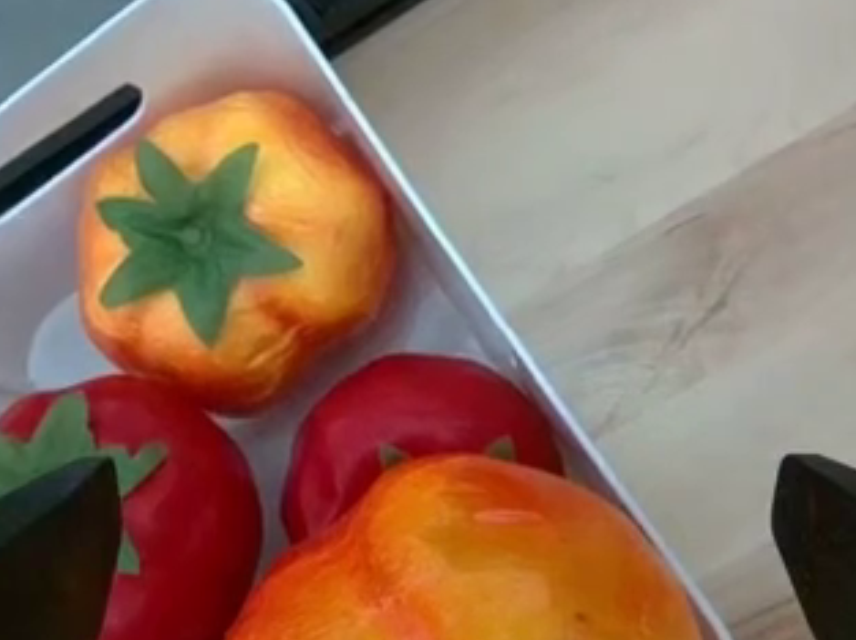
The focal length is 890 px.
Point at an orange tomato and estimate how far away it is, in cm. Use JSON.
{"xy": [239, 313], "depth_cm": 19.6}
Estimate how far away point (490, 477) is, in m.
0.145
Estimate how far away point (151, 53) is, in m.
0.202
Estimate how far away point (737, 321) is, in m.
0.237
